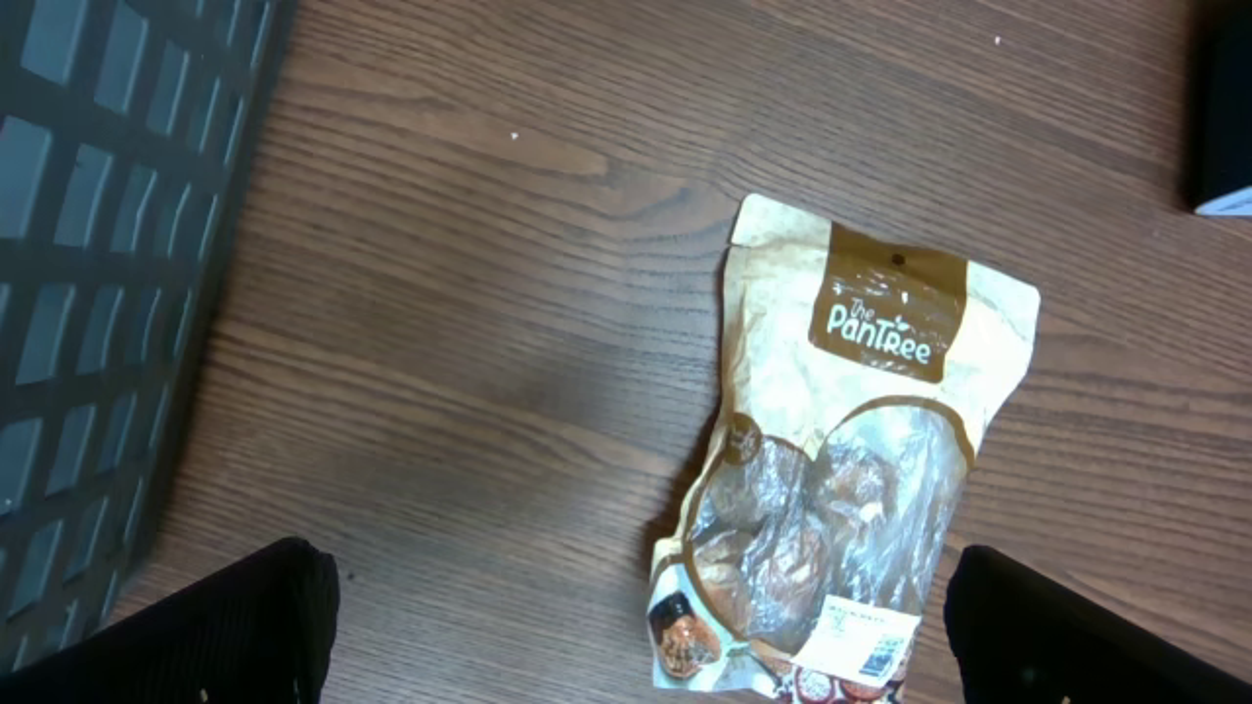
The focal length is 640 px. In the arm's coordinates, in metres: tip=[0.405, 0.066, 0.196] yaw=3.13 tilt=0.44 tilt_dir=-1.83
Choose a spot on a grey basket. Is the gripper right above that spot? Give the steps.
Grey basket: pixel (137, 77)
Going straight down, the gripper lands at: (574, 411)
Offset right in the image ≈ -0.125 m
Offset up in the image ≈ 0.106 m
Image right, in the arm's axes = (cos(yaw), sin(yaw)) = (cos(3.13), sin(3.13)) = (-1.000, 0.012)
Image up, in the arm's axes = (-sin(yaw), cos(yaw)) = (-0.012, -1.000)
Move = offset right × image right + offset up × image up = -0.125 × (-1.000, 0.012) + 0.106 × (-0.012, -1.000) = (0.124, -0.107) m
Target = tip + move = (0.405, 0.066) + (0.124, -0.107) = (0.529, -0.041) m
Length of the move = √(0.124² + (-0.107)²) = 0.164 m
Lined up (within 0.02 m)? 0.164 ≥ 0.02, so no
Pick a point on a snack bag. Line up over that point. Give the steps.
Snack bag: pixel (881, 331)
Going straight down, the gripper lands at: (574, 411)
Offset right in the image ≈ 0.138 m
Offset up in the image ≈ 0.040 m
Image right, in the arm's axes = (cos(yaw), sin(yaw)) = (cos(3.13), sin(3.13)) = (-1.000, 0.012)
Image up, in the arm's axes = (-sin(yaw), cos(yaw)) = (-0.012, -1.000)
Move = offset right × image right + offset up × image up = 0.138 × (-1.000, 0.012) + 0.040 × (-0.012, -1.000) = (-0.138, -0.038) m
Target = tip + move = (0.405, 0.066) + (-0.138, -0.038) = (0.267, 0.028) m
Length of the move = √((-0.138)² + (-0.038)²) = 0.143 m
Lined up already (within 0.02 m)? 0.143 ≥ 0.02, so no
